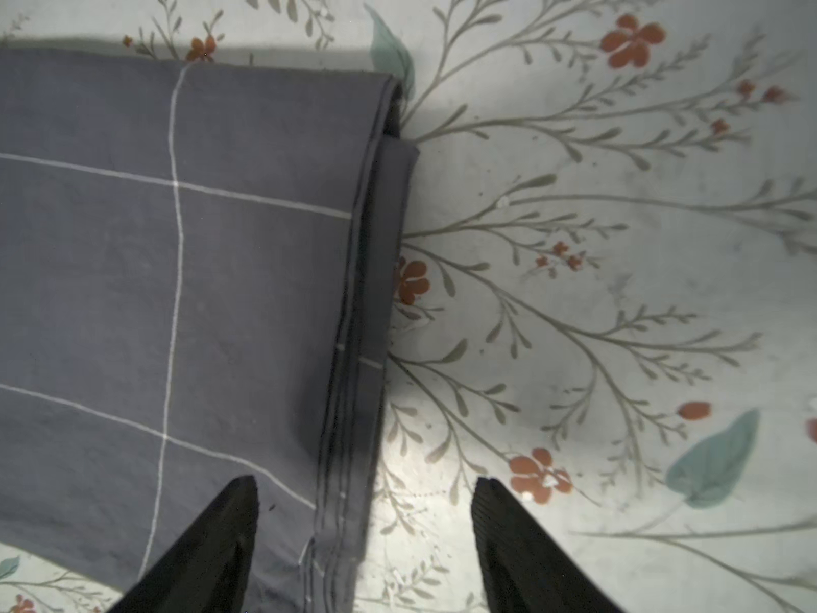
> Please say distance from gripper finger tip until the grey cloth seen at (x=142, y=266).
4.0 inches.
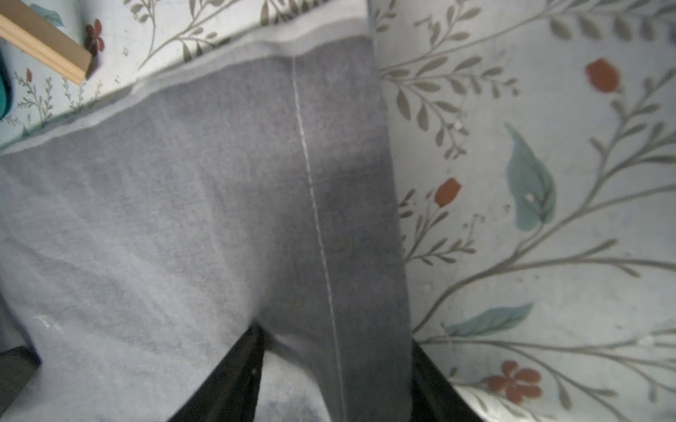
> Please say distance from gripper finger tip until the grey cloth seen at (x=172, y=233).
2.9 inches.
